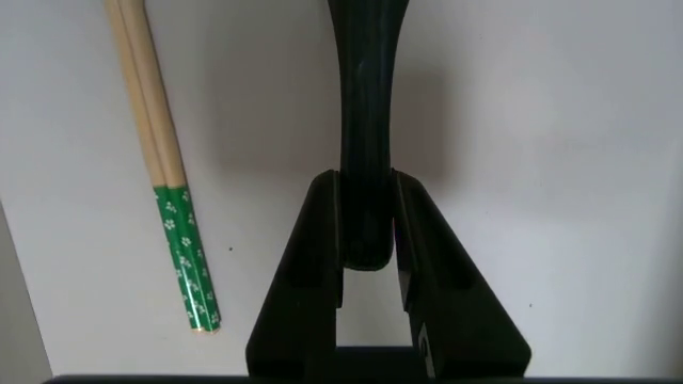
how far is the spot at (x=144, y=123) from the black utensil at pixel (x=363, y=117) in real life
Measure in millimetres. Tell me briefly.
Answer:
~111mm
how far is the spot at (x=604, y=128) from the chopsticks at pixel (x=160, y=160) in real life
Measure in millimetres. Tell me briefly.
Answer:
~210mm
how far is the spot at (x=145, y=226) from the spot at (x=40, y=366) in real life
Measure in millimetres. Tell me briefly.
Answer:
~106mm
